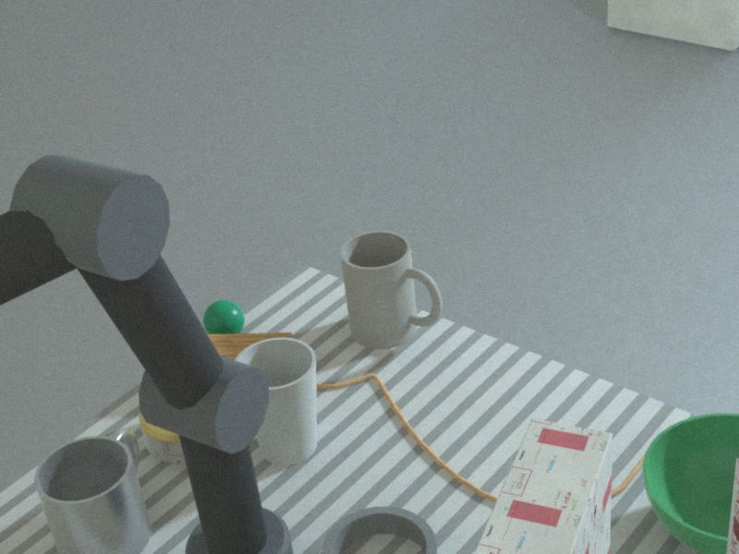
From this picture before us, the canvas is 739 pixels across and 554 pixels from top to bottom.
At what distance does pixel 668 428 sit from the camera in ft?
3.186

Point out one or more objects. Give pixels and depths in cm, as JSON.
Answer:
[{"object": "cup", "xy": [287, 403], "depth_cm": 101.5}, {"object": "ball", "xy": [224, 318], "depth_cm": 120.3}]

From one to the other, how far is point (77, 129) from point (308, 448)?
2.471 metres

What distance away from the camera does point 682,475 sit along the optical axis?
980mm

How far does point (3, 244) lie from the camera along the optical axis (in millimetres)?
694

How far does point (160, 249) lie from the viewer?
727 mm

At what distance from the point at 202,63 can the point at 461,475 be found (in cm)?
280.8

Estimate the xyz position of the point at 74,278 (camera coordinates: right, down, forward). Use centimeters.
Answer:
(-67.2, 0.3, 269.5)

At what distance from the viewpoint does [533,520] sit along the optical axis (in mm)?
727

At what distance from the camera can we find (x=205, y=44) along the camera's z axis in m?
3.769

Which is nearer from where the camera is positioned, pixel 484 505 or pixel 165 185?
pixel 484 505

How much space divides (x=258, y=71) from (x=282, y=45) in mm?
191

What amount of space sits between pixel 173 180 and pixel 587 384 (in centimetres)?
207.7

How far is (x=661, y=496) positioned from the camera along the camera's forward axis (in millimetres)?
959

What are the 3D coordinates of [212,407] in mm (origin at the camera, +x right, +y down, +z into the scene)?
(-109, 91, 822)

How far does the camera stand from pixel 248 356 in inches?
41.46

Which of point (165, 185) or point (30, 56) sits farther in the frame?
point (30, 56)
